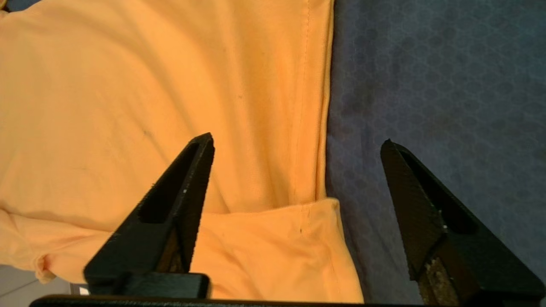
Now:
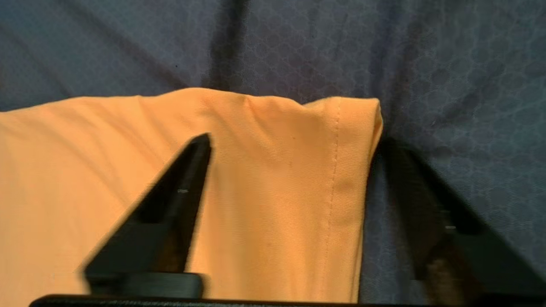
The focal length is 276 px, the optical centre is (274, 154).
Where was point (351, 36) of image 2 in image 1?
out of view
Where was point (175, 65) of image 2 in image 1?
out of view
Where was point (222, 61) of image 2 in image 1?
out of view
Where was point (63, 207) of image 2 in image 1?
[86, 84]
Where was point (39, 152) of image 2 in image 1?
[60, 40]
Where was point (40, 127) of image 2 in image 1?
[58, 16]
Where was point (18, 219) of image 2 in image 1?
[45, 110]
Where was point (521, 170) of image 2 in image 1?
out of view
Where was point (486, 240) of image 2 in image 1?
on the gripper
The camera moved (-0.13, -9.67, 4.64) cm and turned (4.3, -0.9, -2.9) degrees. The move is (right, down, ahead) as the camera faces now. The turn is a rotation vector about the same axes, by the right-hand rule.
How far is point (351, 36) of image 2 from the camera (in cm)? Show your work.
In image 1: out of view, so can't triangulate
Estimated depth ≈ 11.8 cm
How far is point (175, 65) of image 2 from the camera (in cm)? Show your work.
In image 1: out of view, so can't triangulate
Estimated depth ≈ 15.9 cm
